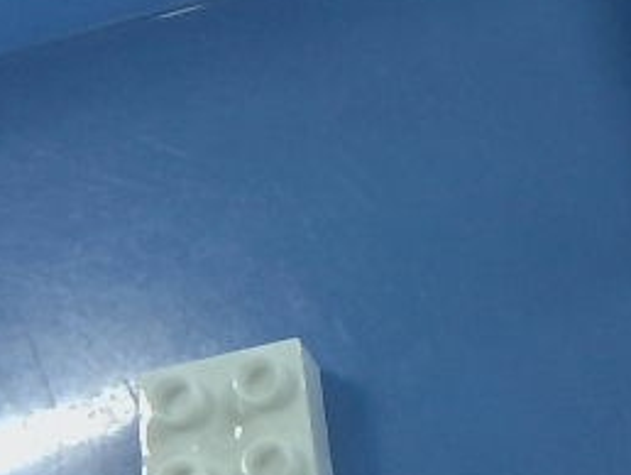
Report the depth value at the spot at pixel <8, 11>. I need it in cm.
The depth is 28.5 cm.
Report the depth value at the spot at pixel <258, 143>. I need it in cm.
The depth is 26.9 cm.
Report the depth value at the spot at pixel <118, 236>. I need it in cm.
The depth is 26.7 cm.
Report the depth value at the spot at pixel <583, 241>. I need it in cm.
The depth is 24.3 cm.
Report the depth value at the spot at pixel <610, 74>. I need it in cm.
The depth is 25.8 cm.
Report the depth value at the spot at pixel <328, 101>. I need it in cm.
The depth is 27.0 cm.
